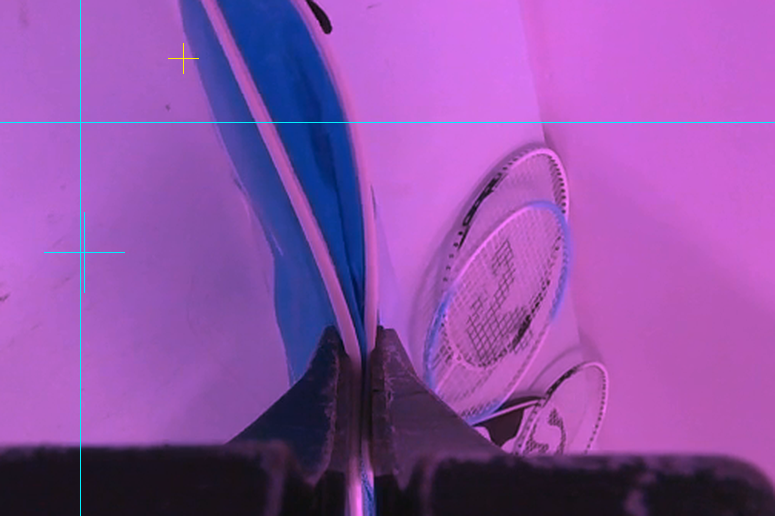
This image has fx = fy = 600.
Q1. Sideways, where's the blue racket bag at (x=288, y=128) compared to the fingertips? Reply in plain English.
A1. The left-right offset of the blue racket bag at (x=288, y=128) with respect to the end effector is 20 mm left.

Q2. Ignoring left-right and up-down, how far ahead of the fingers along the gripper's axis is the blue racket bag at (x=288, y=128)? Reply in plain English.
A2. Only counting the approach direction, the blue racket bag at (x=288, y=128) is forward of the fingertip plane by 47 mm.

